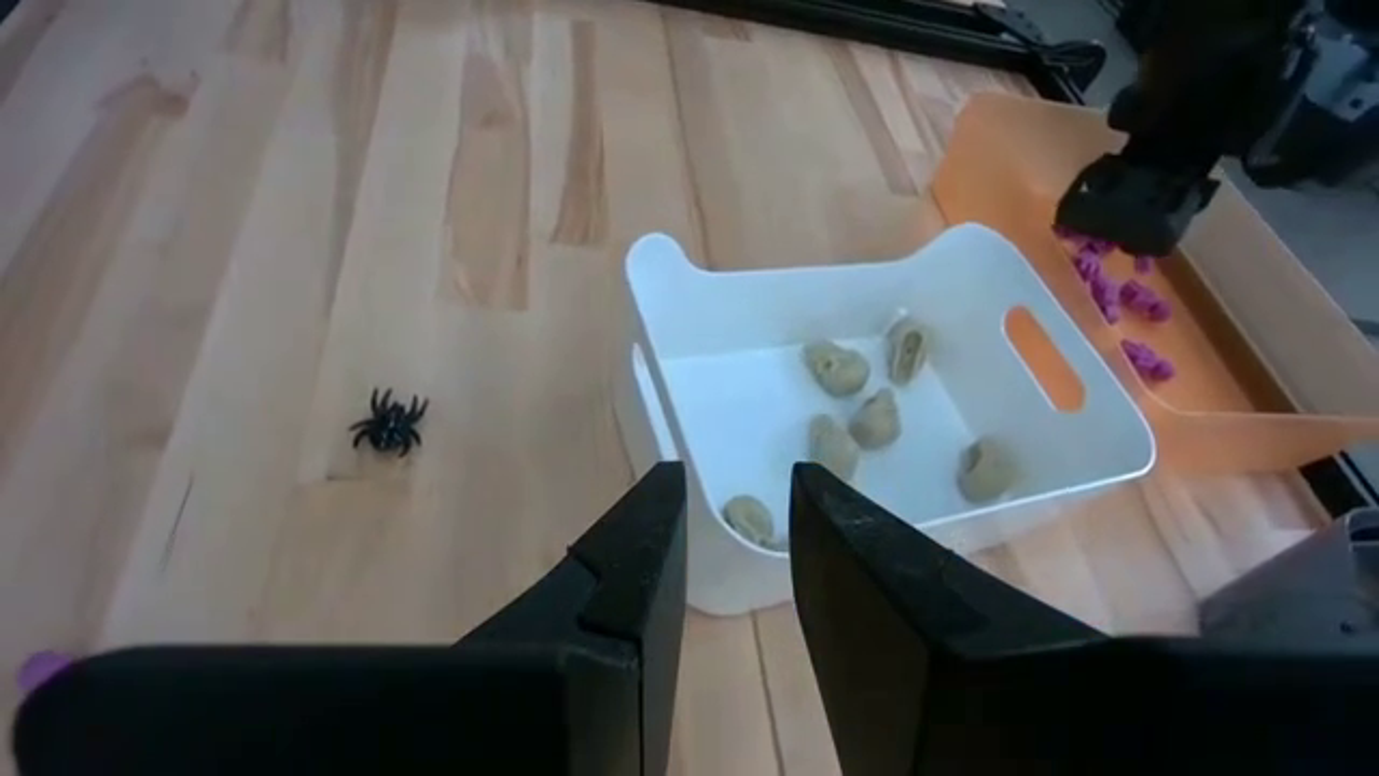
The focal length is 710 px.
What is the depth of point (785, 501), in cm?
30.7
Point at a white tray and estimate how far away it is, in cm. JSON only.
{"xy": [720, 397], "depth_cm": 33.3}
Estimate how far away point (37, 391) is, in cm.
26.0
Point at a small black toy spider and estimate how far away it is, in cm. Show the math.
Location: (391, 430)
Edge pixels: (382, 452), (392, 401)
Apparent span = √((392 - 382)² + (452 - 401)²) = 52 px
Actual span ≈ 2.2 cm
Depth = focal length · actual span / apparent span = 710 · 2.2 / 52 = 30.0 cm
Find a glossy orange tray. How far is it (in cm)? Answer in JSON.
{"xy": [1233, 423], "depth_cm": 32.7}
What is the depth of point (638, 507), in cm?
8.8
